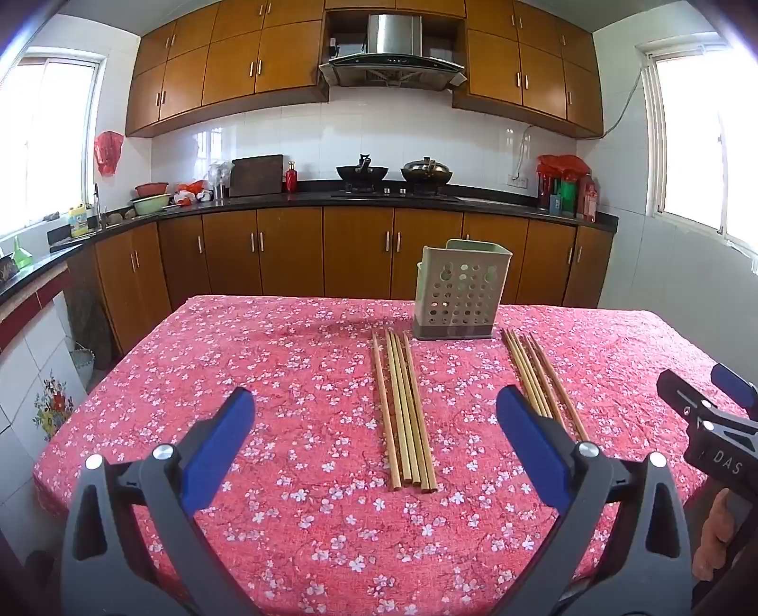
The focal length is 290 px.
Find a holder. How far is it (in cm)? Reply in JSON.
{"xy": [457, 292], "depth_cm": 41.2}
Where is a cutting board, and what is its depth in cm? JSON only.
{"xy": [256, 174], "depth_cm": 182.4}
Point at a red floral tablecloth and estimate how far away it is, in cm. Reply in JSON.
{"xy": [294, 512], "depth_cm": 18.2}
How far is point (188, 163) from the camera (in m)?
1.814
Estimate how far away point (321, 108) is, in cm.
170.7
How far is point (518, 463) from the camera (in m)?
0.228
